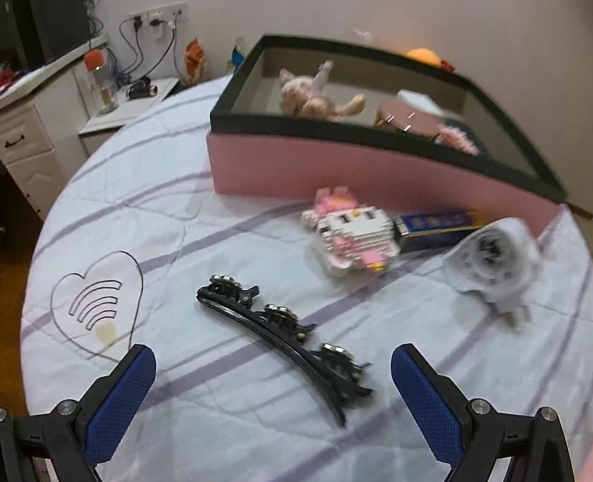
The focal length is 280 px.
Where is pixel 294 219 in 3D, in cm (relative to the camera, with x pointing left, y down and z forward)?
(0.1, -1.3, 17.3)

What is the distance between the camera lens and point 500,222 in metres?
0.132

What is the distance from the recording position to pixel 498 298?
0.460ft

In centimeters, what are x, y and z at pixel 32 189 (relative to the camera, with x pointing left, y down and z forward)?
(98.8, -22.7, 71.7)

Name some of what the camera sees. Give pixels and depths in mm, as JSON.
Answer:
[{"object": "blue flat box", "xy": [435, 229], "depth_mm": 162}, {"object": "black hair clip", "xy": [285, 332], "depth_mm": 122}, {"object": "striped tablecloth", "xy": [232, 445], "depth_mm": 93}]

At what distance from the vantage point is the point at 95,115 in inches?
31.64

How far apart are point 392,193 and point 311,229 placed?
5.9 centimetres

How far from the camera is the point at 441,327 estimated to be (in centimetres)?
13.9

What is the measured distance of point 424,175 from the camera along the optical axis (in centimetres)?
16.4

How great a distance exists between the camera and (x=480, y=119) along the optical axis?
280 mm

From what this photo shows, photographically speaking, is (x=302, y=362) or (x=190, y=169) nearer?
(x=302, y=362)

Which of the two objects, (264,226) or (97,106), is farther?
(97,106)

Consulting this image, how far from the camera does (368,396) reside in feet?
0.369

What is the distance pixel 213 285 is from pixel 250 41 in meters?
1.136

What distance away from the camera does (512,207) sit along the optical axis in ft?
0.566

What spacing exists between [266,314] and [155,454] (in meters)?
0.084

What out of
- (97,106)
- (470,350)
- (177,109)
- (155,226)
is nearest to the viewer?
(470,350)

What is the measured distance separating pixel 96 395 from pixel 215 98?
0.966ft
